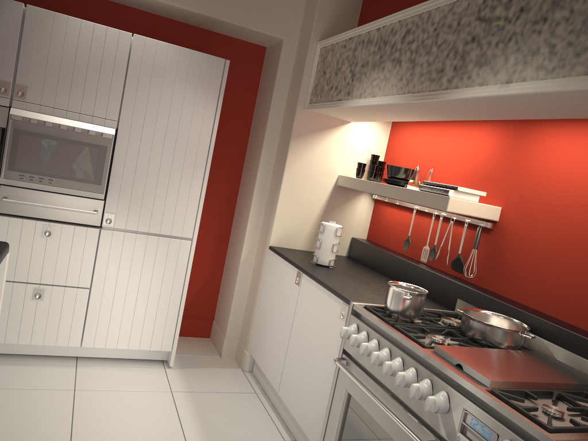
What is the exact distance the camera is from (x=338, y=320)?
9.07 ft

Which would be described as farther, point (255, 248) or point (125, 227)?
point (255, 248)

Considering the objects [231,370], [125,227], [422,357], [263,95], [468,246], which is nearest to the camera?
[422,357]

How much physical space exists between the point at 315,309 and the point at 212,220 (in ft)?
5.61

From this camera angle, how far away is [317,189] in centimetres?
397

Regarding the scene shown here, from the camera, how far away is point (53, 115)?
320 centimetres

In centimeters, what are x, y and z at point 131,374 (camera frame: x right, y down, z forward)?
(-113, 110, 355)

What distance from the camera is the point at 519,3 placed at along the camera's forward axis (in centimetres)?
197

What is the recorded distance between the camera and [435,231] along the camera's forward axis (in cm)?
341

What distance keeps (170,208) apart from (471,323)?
7.02ft

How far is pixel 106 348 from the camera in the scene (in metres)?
3.67

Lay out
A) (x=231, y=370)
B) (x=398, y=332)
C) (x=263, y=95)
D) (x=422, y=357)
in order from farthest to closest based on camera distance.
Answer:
(x=263, y=95)
(x=231, y=370)
(x=398, y=332)
(x=422, y=357)

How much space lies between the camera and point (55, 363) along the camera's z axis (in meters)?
3.48

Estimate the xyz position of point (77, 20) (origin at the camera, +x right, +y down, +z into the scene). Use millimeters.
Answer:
(-1342, -1223, 3160)

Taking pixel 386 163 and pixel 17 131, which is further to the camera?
pixel 386 163

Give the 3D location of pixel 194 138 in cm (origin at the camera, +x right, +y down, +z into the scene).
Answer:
(-69, -55, 354)

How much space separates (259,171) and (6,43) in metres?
1.89

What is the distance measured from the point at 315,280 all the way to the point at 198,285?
5.66 feet

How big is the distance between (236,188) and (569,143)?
2.68 m

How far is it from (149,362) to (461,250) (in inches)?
93.6

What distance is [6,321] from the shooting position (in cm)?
330

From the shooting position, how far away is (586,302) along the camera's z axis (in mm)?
2343

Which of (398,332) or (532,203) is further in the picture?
(532,203)
